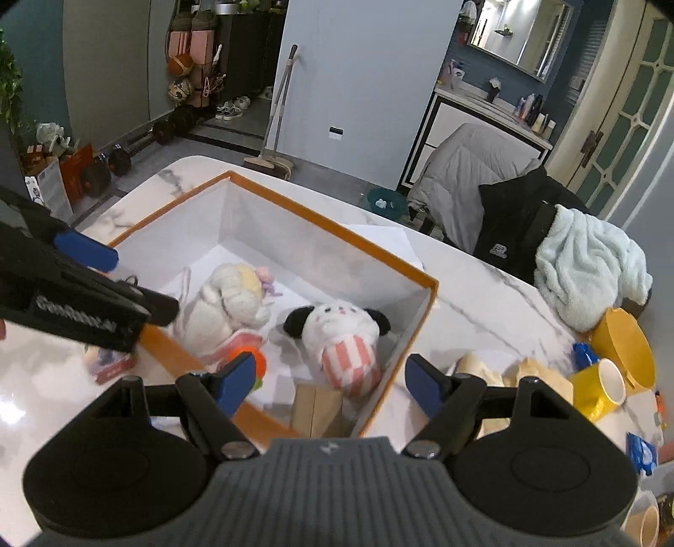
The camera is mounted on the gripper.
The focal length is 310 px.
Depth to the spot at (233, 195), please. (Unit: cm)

The depth is 39.5 cm.

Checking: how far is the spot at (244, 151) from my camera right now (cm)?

The depth is 207.4 cm.

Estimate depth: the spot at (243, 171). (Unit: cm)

Its depth is about 58.7 cm.

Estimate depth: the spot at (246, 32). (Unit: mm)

Its depth is about 2137 mm.

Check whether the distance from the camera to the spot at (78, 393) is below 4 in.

no

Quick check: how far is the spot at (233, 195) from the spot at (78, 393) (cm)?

32.0 cm

